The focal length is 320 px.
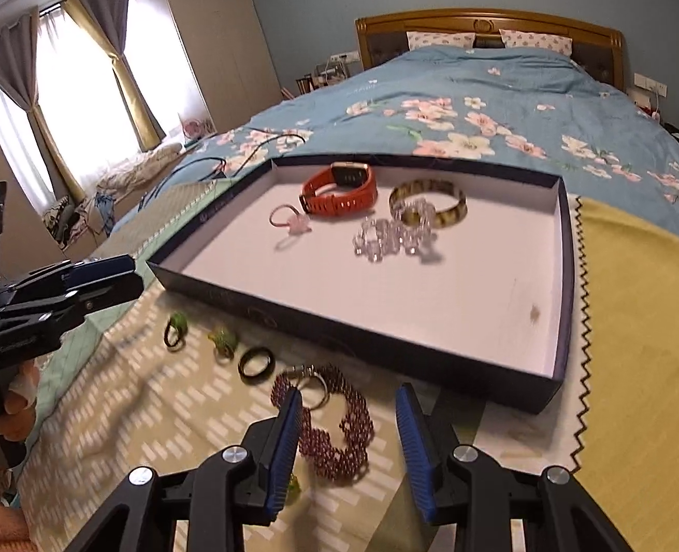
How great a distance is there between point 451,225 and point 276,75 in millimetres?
3028

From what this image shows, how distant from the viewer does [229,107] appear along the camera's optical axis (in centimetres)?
224.6

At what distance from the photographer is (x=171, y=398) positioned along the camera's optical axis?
0.545ft

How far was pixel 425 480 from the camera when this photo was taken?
6.6 cm

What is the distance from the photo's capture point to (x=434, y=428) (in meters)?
0.09

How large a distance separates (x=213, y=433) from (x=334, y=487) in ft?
0.24

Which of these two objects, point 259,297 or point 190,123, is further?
point 190,123

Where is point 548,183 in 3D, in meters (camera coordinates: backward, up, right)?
(-0.206, 0.079, 0.164)

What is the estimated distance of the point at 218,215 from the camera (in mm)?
300

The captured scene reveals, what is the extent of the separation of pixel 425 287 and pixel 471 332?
0.04m

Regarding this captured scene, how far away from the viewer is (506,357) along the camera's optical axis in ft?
0.45

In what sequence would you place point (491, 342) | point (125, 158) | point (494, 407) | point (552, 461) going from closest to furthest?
1. point (552, 461)
2. point (494, 407)
3. point (491, 342)
4. point (125, 158)

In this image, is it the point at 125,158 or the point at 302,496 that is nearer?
the point at 302,496

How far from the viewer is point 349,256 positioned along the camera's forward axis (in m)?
0.22

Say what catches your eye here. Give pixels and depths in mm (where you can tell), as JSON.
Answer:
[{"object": "tortoiseshell bangle", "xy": [439, 202]}, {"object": "white floor", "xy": [375, 294], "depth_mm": 190}, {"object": "clear bead bracelet", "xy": [391, 233]}, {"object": "maroon bead bracelet", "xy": [339, 436]}, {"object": "orange watch", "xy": [339, 188]}, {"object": "yellow-green ring", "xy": [225, 342]}]

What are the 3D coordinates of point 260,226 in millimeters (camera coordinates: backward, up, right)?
(-286, 46, -72)

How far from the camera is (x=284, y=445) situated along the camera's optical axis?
0.08m

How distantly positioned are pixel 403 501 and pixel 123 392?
0.646 ft
